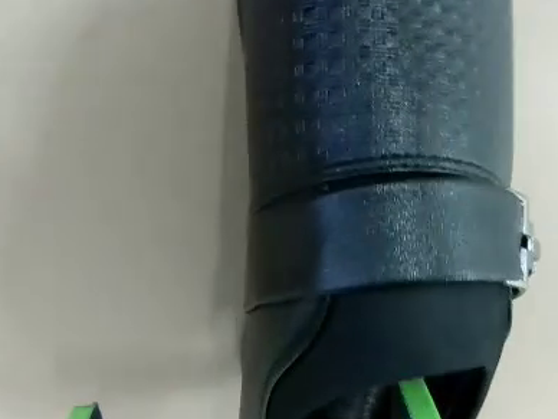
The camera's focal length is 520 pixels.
Could you tell me whether the pebbled strap at [417, 231] would fit into a gap 5 centimetres wide? (yes/no) Answer: Yes
How far from the camera would you say the pebbled strap at [417, 231] is? A rough figure will do. Spell it out. Answer: Ten centimetres
